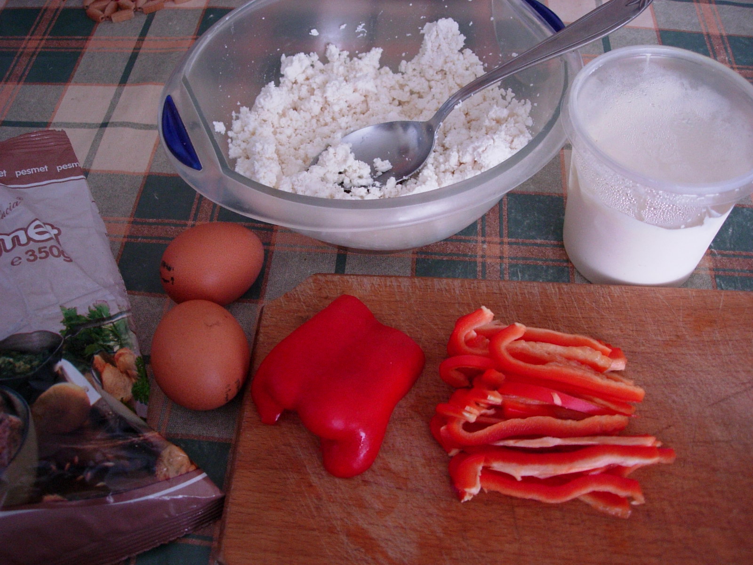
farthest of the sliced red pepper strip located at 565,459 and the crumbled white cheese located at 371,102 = crumbled white cheese
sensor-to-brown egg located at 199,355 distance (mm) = 378
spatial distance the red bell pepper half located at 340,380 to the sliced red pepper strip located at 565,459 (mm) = 109
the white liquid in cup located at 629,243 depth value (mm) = 395
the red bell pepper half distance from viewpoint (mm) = 375
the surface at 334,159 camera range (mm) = 425
